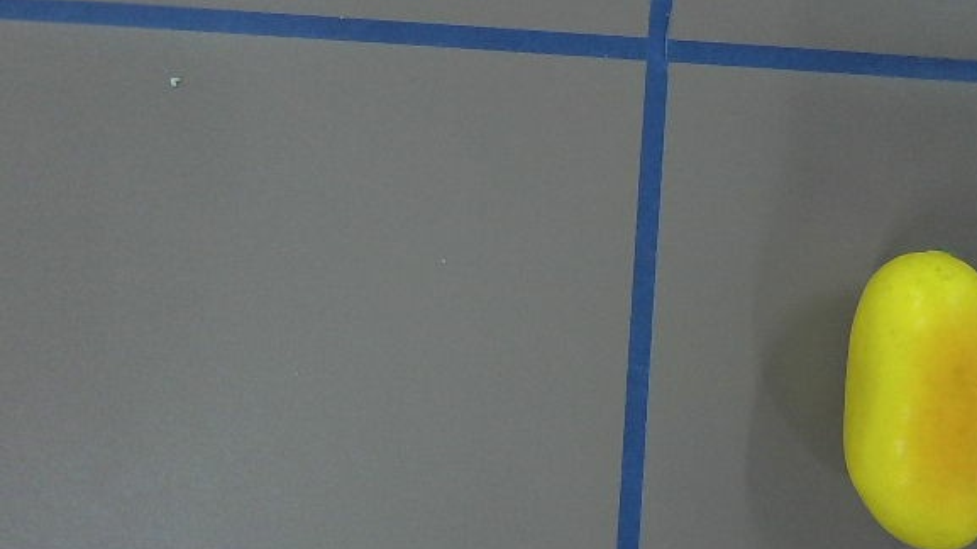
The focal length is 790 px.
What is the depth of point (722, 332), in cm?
34.9
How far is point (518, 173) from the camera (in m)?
0.344
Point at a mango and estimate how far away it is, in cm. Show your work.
Location: (930, 400)
Opposite edges: (912, 546), (945, 253)
Span in the image = sqrt((945 - 912)^2 + (546 - 253)^2) = 295 px
Physical span ≈ 11.3 cm
Depth = focal length * physical span / span in the image = 790 * 11.3 / 295 = 30.3 cm
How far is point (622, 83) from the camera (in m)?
0.343
